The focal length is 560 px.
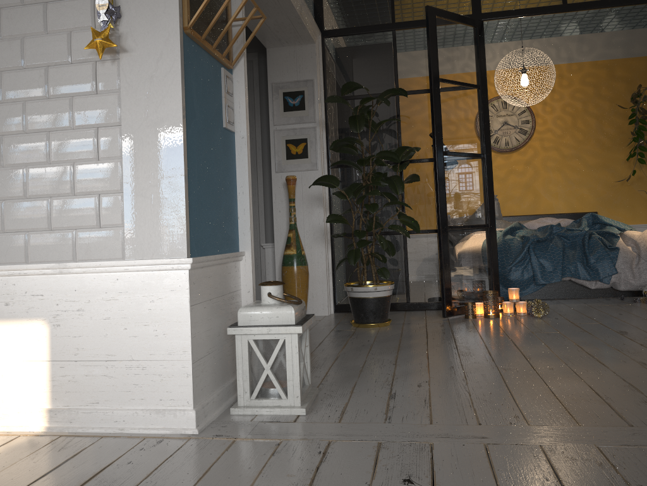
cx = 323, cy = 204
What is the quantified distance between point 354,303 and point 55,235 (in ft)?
7.49

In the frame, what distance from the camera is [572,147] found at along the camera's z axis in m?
6.90

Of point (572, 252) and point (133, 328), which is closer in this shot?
point (133, 328)

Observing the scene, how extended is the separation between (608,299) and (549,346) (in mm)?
2037

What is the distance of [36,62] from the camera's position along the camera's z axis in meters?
2.05

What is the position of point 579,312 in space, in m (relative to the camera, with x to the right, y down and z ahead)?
(1.86, 0.78, 4.06)

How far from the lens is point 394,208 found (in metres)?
4.60

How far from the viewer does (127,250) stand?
1.96m

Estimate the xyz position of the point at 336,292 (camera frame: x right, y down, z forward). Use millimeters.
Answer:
(108, 726, 4654)

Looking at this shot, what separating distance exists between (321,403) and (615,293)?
11.7 ft

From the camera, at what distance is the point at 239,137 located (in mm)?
2518

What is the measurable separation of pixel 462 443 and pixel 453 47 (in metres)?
3.30

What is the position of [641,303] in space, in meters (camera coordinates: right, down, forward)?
(2.49, 0.77, 4.37)

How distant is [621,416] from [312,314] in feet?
3.81

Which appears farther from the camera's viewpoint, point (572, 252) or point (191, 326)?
point (572, 252)

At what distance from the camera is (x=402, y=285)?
4560 millimetres

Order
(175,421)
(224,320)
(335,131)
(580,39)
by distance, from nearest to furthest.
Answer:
(175,421), (224,320), (335,131), (580,39)

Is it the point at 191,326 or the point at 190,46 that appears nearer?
the point at 191,326

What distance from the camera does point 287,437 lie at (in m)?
1.82

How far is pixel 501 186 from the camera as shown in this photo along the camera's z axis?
7021 mm

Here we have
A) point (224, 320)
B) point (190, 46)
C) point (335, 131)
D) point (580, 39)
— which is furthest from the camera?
point (580, 39)

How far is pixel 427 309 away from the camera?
4.51 meters

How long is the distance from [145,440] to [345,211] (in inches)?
96.2
